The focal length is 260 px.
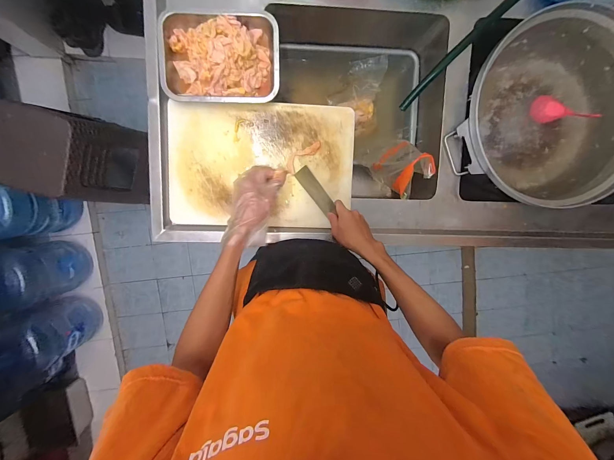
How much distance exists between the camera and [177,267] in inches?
57.82

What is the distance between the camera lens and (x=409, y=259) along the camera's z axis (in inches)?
61.94

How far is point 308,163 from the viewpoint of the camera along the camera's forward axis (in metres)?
0.650

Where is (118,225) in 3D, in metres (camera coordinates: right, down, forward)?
(-1.048, -0.025, 1.455)

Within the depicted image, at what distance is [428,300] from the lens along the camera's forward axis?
48.4 centimetres

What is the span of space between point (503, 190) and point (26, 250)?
5.780 feet

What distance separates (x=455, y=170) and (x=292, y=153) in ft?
1.389

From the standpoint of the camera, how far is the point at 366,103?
2.760 ft

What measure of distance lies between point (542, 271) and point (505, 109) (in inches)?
49.84

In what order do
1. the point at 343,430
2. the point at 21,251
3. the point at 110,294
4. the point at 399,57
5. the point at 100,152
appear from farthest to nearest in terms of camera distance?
the point at 110,294, the point at 21,251, the point at 100,152, the point at 399,57, the point at 343,430

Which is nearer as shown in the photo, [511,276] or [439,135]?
[439,135]

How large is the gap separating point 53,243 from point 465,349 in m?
1.634

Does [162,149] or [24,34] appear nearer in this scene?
[162,149]

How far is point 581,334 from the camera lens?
1.588m

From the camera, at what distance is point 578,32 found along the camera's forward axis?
635 millimetres

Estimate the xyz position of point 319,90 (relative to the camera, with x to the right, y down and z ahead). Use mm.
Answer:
(43, -472, 884)

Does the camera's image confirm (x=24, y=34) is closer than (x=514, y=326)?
Yes

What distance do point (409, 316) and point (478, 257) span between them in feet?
4.988

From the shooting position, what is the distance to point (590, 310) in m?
1.528

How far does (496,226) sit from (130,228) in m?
1.708

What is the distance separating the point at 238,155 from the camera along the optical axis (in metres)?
0.635

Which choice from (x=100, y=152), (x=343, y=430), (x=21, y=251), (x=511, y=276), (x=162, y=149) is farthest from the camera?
(x=511, y=276)

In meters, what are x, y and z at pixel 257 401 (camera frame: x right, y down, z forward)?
(-0.051, 0.177, 0.271)
